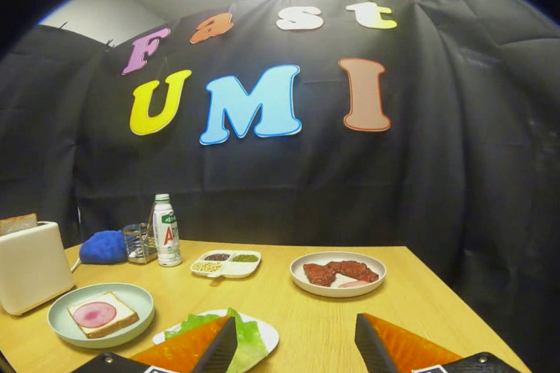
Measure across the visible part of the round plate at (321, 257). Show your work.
Real span ≈ 18.6 cm
Opposite edges: (290, 274), (385, 274)
Span in the image = 385 - 290 = 95 px
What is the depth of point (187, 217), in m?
0.790
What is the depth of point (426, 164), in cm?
59.7
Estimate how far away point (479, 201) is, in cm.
57.4
